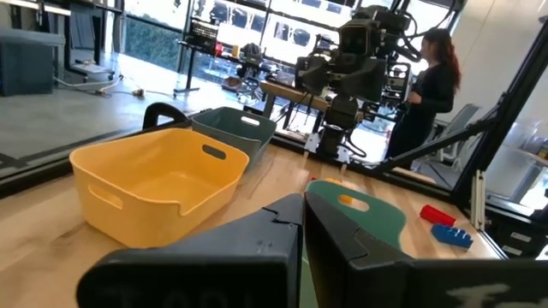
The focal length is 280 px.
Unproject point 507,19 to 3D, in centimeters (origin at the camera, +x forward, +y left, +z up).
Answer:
(328.2, -275.3, 164.5)

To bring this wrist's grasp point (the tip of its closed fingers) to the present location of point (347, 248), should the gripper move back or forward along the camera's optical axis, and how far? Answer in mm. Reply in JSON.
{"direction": "back", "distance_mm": 47}

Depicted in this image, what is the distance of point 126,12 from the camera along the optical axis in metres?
3.912

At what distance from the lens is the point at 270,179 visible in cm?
56.1

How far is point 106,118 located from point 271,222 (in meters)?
2.894

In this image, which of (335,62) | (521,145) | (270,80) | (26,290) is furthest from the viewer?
(521,145)

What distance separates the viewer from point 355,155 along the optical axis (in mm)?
794

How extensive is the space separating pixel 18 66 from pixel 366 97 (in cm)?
307.6

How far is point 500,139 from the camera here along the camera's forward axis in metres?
0.654

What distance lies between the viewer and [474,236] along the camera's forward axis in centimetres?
57.5

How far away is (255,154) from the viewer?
52.5 cm

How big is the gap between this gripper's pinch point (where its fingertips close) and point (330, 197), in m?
0.318

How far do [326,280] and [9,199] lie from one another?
1.316 feet

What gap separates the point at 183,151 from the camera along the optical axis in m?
0.461

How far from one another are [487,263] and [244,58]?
3.848m

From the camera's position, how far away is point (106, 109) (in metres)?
2.686

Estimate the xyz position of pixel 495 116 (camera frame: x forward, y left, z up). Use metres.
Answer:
(0.643, -0.512, 0.094)

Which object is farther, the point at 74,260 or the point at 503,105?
the point at 503,105

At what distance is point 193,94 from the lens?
3.795 meters

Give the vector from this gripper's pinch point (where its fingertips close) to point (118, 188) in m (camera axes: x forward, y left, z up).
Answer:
(0.159, 0.164, -0.012)

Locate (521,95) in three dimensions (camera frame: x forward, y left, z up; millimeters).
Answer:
(620, -554, 139)

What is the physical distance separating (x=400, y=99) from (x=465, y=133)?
38.6 centimetres

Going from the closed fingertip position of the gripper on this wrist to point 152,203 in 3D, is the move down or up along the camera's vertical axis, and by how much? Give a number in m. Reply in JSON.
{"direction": "down", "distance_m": 0.026}

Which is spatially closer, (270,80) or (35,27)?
(270,80)

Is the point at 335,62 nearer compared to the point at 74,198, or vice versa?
the point at 74,198

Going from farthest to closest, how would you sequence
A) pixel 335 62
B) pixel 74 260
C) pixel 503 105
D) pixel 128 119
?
1. pixel 128 119
2. pixel 503 105
3. pixel 335 62
4. pixel 74 260

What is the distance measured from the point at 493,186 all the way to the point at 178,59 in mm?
4572
